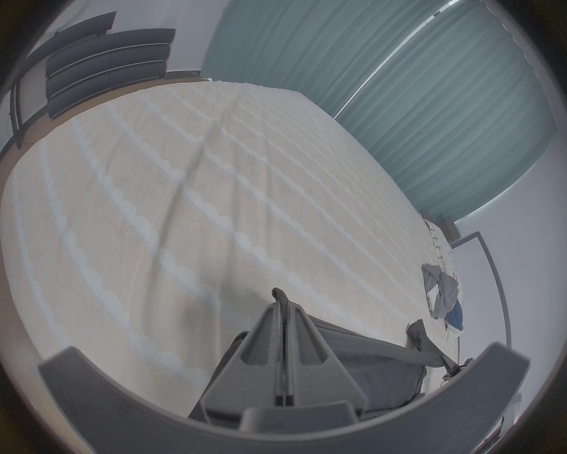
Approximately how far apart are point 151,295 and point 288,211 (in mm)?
214

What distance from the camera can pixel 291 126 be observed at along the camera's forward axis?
1.454ft

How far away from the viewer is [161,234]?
0.138 m

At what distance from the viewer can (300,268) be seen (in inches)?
8.32

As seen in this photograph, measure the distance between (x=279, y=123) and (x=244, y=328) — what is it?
0.501 m

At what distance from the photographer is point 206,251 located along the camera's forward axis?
0.158 m

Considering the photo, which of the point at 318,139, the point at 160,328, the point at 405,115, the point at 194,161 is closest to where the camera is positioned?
the point at 160,328

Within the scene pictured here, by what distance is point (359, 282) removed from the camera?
26.0 centimetres

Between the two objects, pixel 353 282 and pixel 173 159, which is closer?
pixel 173 159

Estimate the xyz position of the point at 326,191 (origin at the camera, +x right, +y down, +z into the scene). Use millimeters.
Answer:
(100, -80, 341)

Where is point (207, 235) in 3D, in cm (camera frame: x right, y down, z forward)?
(-8.7, 1.0, 16.6)

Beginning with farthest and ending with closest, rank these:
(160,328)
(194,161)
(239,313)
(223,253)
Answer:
(194,161) → (223,253) → (239,313) → (160,328)

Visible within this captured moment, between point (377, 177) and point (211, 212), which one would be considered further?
point (377, 177)

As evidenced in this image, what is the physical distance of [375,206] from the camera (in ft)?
1.569

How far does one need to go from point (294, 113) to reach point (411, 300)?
2.606 feet

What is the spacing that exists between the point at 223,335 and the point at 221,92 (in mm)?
574

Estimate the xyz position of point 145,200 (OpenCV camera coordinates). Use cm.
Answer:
(-16.2, -3.1, 14.1)

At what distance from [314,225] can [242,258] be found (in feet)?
0.461

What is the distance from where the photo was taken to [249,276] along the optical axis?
17.0 centimetres

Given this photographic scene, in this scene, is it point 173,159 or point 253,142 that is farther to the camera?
point 253,142

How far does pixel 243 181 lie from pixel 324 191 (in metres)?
0.193

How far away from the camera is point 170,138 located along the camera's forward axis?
196 mm

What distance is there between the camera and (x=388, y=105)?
0.858 metres
